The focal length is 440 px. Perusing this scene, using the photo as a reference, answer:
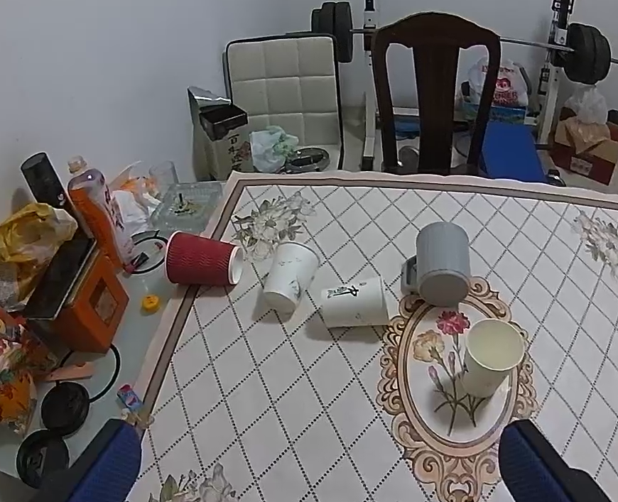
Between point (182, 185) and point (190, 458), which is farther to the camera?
point (182, 185)

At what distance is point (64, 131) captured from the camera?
74.6 cm

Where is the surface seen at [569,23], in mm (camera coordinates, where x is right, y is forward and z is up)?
(1412, 1862, 1300)

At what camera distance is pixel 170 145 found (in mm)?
1190

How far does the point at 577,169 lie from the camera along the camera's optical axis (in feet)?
6.837

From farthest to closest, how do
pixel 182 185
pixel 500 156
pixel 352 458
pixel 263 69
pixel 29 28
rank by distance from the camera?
1. pixel 500 156
2. pixel 263 69
3. pixel 182 185
4. pixel 29 28
5. pixel 352 458

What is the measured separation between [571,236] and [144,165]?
35.11 inches

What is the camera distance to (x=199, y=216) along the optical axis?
852 mm

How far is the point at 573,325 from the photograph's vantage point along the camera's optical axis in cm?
57.8

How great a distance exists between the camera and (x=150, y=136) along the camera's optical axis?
108.0 centimetres

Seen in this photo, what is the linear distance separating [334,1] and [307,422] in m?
2.224

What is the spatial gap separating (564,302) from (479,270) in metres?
0.154

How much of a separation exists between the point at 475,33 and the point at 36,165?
50.10 inches

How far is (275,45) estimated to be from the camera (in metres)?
1.462

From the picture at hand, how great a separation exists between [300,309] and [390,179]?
1.235 ft

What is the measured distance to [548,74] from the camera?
200.6 centimetres

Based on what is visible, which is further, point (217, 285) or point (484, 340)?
point (217, 285)

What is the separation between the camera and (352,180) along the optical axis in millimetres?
890

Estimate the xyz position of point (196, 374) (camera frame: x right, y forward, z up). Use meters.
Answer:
(-0.161, 0.589, -0.173)

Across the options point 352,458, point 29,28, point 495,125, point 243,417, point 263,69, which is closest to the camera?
point 352,458

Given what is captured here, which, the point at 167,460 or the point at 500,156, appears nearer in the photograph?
the point at 167,460

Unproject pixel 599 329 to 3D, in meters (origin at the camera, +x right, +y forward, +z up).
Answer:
(0.453, 0.563, -0.112)

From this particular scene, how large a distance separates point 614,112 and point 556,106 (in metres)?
0.481
